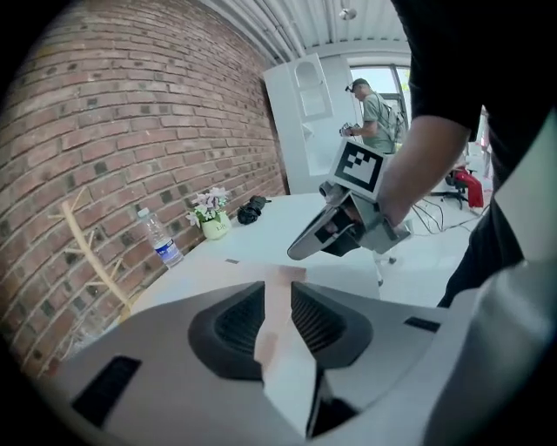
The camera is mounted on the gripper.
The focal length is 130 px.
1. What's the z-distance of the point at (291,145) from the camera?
approx. 1.163 m
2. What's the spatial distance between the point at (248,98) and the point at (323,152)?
approx. 1.615 m
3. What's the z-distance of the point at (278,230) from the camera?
approx. 0.470 m
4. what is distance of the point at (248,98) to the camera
approx. 0.828 m
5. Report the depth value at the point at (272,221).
approx. 0.541 m
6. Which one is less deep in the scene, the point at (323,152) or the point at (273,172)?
the point at (273,172)
